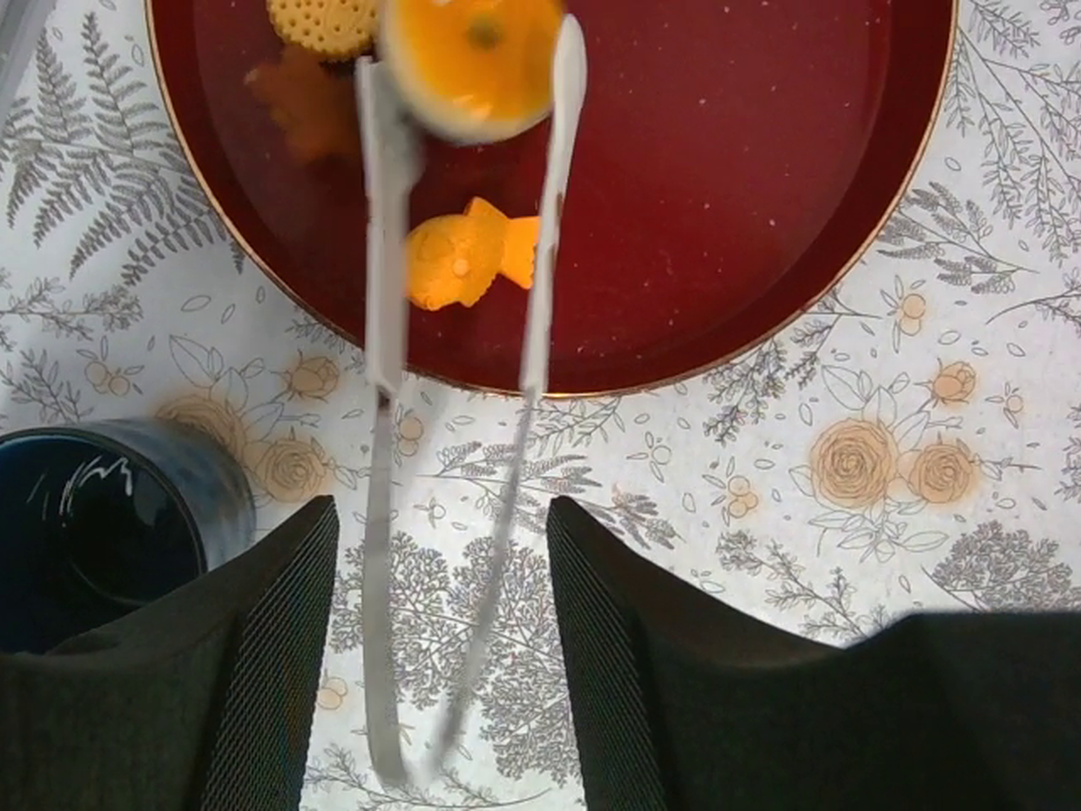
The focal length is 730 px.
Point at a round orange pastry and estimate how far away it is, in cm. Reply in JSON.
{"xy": [465, 49], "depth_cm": 24.4}
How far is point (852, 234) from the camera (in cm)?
28.4
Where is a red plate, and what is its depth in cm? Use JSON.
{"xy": [759, 114], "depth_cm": 29.5}
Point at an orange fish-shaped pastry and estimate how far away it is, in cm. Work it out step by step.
Location: (470, 245)
Endpoints: (408, 256), (533, 251)
Size in pixels = sqrt((533 - 408)^2 + (256 - 251)^2) = 125 px
Real size ≈ 4.9 cm
Distance from the camera = focal length * real size / size in pixels = 730 * 4.9 / 125 = 28.6 cm
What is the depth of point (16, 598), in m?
0.25
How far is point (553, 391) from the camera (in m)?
0.29
